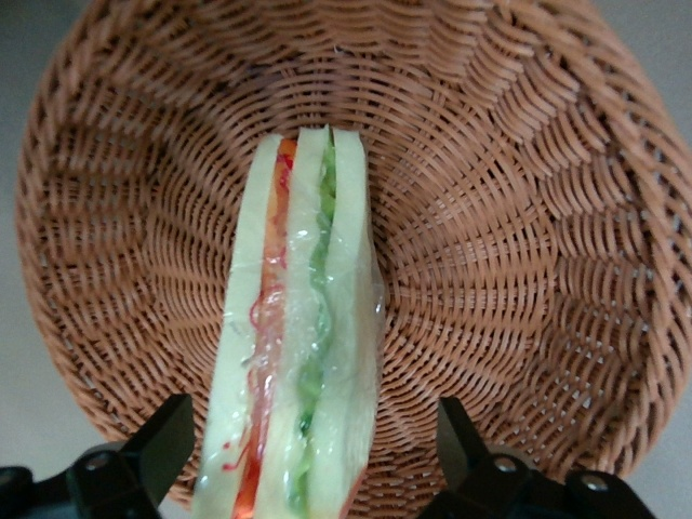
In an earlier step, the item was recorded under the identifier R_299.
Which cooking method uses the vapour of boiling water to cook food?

Steaming

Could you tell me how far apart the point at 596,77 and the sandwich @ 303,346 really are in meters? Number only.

0.127

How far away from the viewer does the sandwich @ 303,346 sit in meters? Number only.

0.136

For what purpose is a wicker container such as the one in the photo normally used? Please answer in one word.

Storage

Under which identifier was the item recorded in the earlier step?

R_299

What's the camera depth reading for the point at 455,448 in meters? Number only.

0.119

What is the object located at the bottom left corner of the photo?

It is part of a black robotic gripper.

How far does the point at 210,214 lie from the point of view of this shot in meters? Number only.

0.219

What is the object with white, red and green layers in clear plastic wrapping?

It is a wrapped sandwich.

